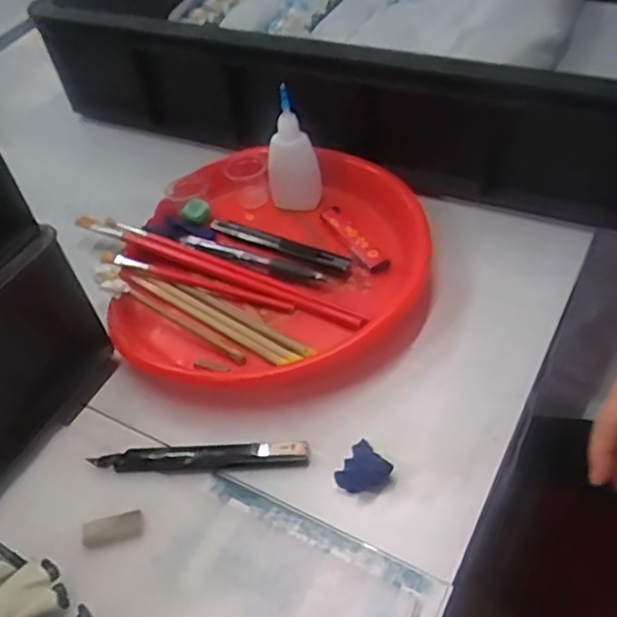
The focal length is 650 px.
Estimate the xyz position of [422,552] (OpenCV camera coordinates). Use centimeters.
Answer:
(6.4, 13.6, 36.3)

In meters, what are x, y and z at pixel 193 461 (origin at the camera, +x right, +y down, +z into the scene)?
(-0.073, 0.097, 0.412)

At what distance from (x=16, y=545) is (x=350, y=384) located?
22.5 centimetres

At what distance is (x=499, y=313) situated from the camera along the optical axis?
1.533ft

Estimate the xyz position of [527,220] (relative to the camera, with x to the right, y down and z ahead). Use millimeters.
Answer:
(175, -71, 519)

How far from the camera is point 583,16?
0.702 meters

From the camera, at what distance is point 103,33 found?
0.607m

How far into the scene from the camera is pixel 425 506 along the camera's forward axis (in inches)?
14.99

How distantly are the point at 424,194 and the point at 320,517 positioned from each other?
0.989ft

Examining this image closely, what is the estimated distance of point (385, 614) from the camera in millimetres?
344

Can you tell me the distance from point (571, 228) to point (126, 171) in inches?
17.51

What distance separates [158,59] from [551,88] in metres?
0.347

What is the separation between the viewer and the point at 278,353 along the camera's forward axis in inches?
18.10

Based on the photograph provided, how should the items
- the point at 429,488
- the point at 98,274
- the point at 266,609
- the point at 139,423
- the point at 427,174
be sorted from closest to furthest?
1. the point at 266,609
2. the point at 429,488
3. the point at 139,423
4. the point at 98,274
5. the point at 427,174

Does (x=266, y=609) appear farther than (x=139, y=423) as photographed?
No

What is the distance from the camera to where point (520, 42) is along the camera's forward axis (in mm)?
666

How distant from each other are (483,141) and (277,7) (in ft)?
1.278

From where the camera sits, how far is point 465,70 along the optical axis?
0.466 m

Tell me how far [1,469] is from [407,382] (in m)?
0.270

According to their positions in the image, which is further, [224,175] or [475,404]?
[224,175]

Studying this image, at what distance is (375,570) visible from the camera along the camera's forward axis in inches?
14.19

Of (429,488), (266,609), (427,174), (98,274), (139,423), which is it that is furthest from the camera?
(427,174)

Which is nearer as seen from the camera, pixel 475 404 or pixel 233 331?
pixel 475 404
